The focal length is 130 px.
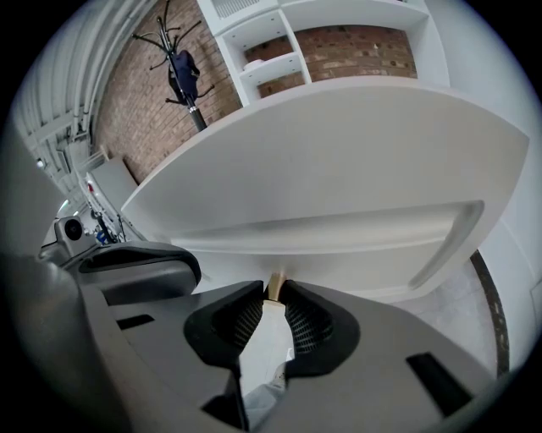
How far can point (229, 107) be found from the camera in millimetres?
690

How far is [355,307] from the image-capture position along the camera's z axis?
0.06m

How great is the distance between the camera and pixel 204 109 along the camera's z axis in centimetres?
70.7

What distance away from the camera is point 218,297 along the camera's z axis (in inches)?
2.82

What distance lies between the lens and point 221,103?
67.3 centimetres

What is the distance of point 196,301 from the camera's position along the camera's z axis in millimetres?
62

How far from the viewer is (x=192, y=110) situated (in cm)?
45.9
